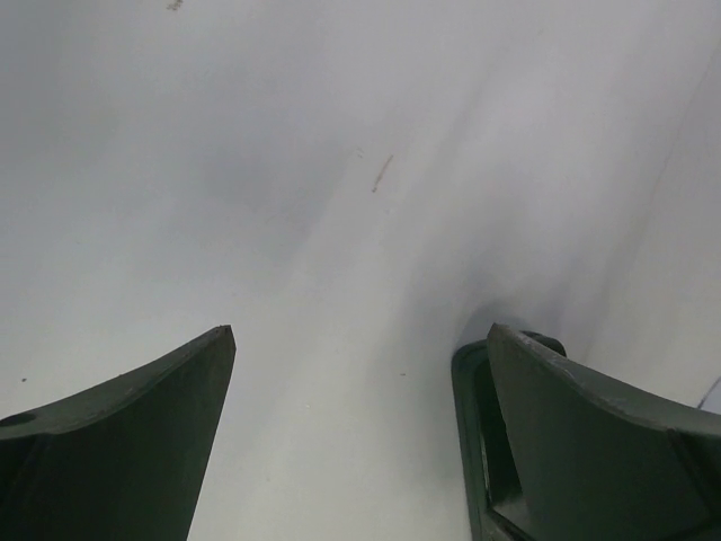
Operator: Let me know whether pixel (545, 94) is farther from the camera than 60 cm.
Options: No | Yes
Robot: No
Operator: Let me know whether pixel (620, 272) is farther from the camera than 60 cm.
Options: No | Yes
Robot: No
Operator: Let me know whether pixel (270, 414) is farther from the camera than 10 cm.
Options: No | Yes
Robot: Yes
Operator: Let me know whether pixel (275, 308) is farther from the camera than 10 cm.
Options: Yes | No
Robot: Yes
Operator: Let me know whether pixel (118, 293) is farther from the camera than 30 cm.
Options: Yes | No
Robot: No
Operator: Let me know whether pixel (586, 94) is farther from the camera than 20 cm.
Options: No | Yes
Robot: Yes
